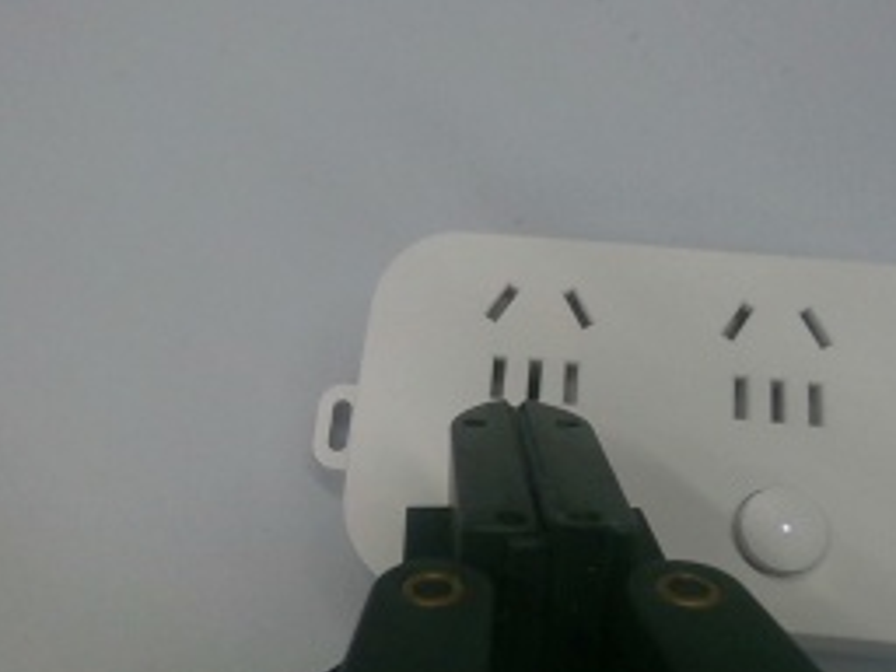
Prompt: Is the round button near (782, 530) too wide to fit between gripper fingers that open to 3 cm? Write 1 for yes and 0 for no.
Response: 0

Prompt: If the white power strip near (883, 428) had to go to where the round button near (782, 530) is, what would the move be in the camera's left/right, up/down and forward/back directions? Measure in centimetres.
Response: left: 2.0, down: 1.6 and back: 0.5

